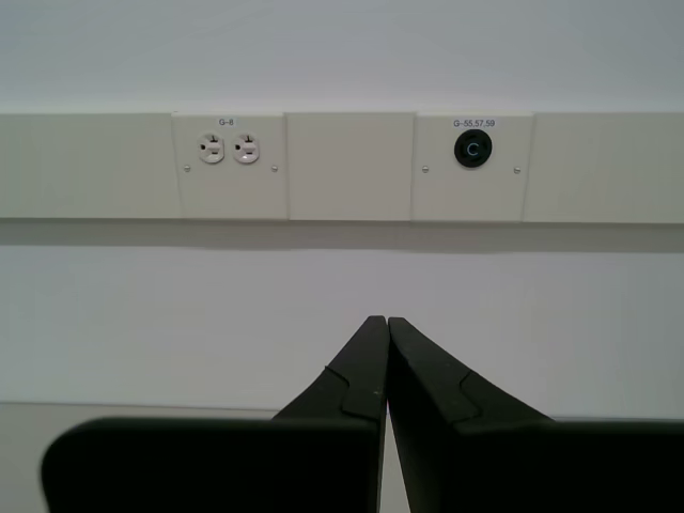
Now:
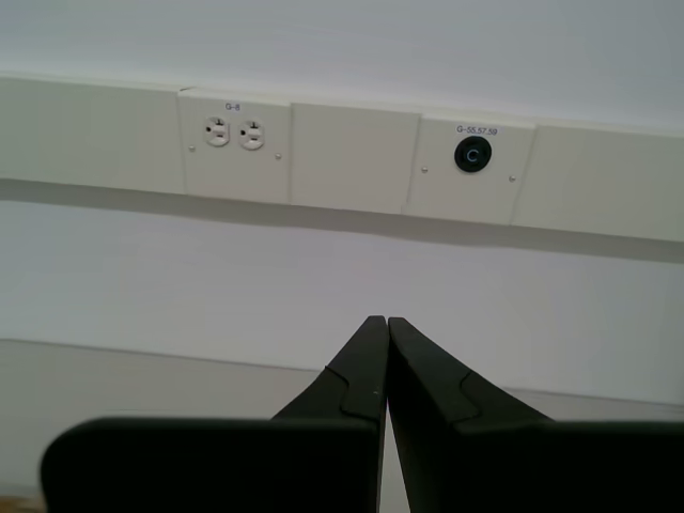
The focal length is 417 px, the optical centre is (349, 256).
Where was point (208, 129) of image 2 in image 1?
[203, 147]
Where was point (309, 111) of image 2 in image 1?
[303, 119]
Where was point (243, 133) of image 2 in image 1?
[237, 147]
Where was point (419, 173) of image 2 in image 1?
[420, 173]
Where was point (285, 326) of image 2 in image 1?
[293, 360]
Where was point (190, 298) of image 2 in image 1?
[190, 336]
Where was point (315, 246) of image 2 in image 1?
[319, 266]
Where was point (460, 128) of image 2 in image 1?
[456, 123]
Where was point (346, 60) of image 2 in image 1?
[336, 71]
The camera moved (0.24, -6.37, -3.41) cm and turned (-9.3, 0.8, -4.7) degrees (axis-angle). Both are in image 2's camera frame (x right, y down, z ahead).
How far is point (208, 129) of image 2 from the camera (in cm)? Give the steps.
Same point in image 1: (203, 147)
Lens distortion: small
With the camera's turn undone = (203, 147) rotated by (9.3, -0.8, 4.7) degrees = (200, 57)
Disparity in y = 57 − 129 = -72 px
Pixels from centre = 57 − 256 = -199 px
Depth = (focal length × move down − pixels from centre × move ahead) ÷ disparity = (417 × (-6.37) − (-199) × (-3.41)) ÷ (-72) = (-2656.29 − 678.59) ÷ (-72) = -3334.88 ÷ (-72) = 46.3 cm
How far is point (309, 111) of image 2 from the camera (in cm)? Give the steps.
Same point in image 1: (303, 119)
Lens distortion: small
With the camera's turn undone = (303, 119) rotated by (9.3, -0.8, 4.7) degrees = (309, 35)
Disparity in y = 35 − 111 = -76 px
Pixels from centre = 35 − 256 = -221 px
Depth = (focal length × move down − pixels from centre × move ahead) ÷ disparity = (417 × (-6.37) − (-221) × (-3.41)) ÷ (-76) = (-2656.29 − 753.61) ÷ (-76) = -3409.9 ÷ (-76) = 44.9 cm
